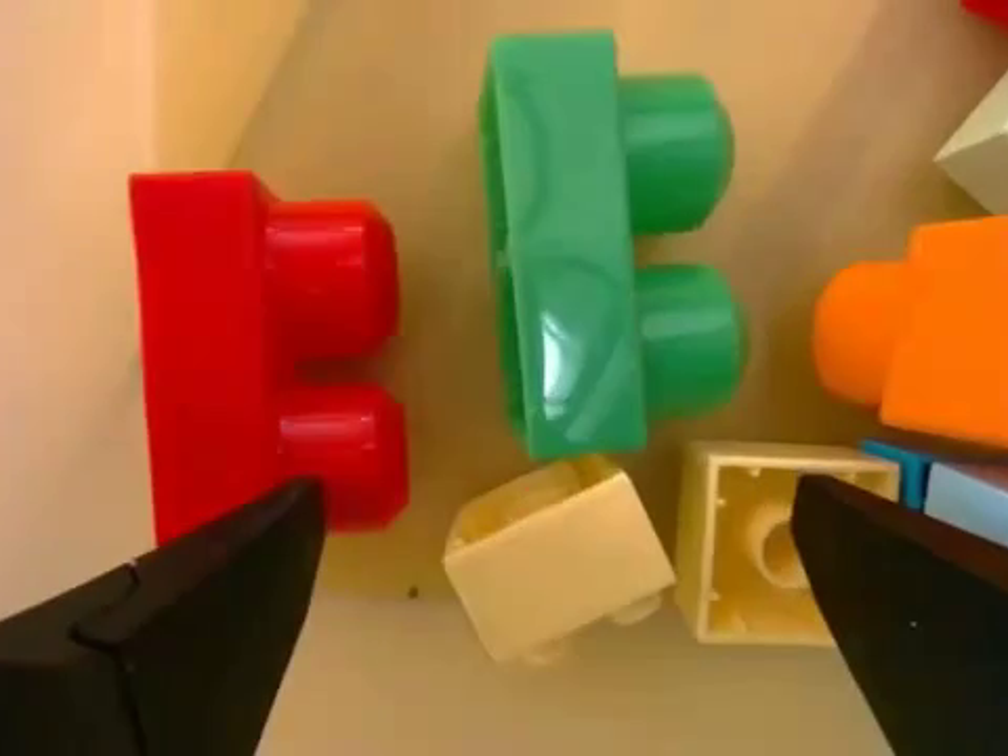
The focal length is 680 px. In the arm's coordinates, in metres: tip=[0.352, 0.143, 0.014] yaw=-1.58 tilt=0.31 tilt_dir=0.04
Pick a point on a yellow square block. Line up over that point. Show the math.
Yellow square block: pixel (559, 565)
Spot straight below the gripper: (564, 502)
Offset right in the picture ≈ -0.001 m
Offset up in the picture ≈ -0.009 m
Picture right, in the arm's axes = (cos(yaw), sin(yaw)) = (cos(-1.58), sin(-1.58)) = (-0.009, -1.000)
Picture up, in the arm's axes = (-sin(yaw), cos(yaw)) = (1.000, -0.009)
Move = offset right × picture right + offset up × picture up = -0.001 × (-0.009, -1.000) + (-0.009) × (1.000, -0.009) = (-0.009, 0.001) m
Target = tip + move = (0.352, 0.143) + (-0.009, 0.001) = (0.343, 0.144) m
Length of the move = √((-0.009)² + 0.001²) = 0.009 m
Lined up already (within 0.02 m)? 0.009 < 0.02, so yes
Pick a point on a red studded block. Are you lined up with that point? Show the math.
Red studded block: pixel (265, 271)
Spot straight below the gripper: (564, 502)
Offset right in the picture ≈ -0.047 m
Offset up in the picture ≈ 0.038 m
Picture right, in the arm's axes = (cos(yaw), sin(yaw)) = (cos(-1.58), sin(-1.58)) = (-0.009, -1.000)
Picture up, in the arm's axes = (-sin(yaw), cos(yaw)) = (1.000, -0.009)
Move = offset right × picture right + offset up × picture up = -0.047 × (-0.009, -1.000) + 0.038 × (1.000, -0.009) = (0.038, 0.047) m
Target = tip + move = (0.352, 0.143) + (0.038, 0.047) = (0.390, 0.190) m
Length of the move = √(0.038² + 0.047²) = 0.060 m
Lined up (within 0.02 m)? 0.060 ≥ 0.02, so no
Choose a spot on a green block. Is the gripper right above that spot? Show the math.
Green block: pixel (605, 145)
Spot straight below the gripper: (564, 502)
Offset right in the picture ≈ 0.006 m
Offset up in the picture ≈ 0.056 m
Picture right, in the arm's axes = (cos(yaw), sin(yaw)) = (cos(-1.58), sin(-1.58)) = (-0.009, -1.000)
Picture up, in the arm's axes = (-sin(yaw), cos(yaw)) = (1.000, -0.009)
Move = offset right × picture right + offset up × picture up = 0.006 × (-0.009, -1.000) + 0.056 × (1.000, -0.009) = (0.056, -0.007) m
Target = tip + move = (0.352, 0.143) + (0.056, -0.007) = (0.408, 0.136) m
Length of the move = √(0.056² + (-0.007)²) = 0.056 m
Lined up (within 0.02 m)? 0.056 ≥ 0.02, so no
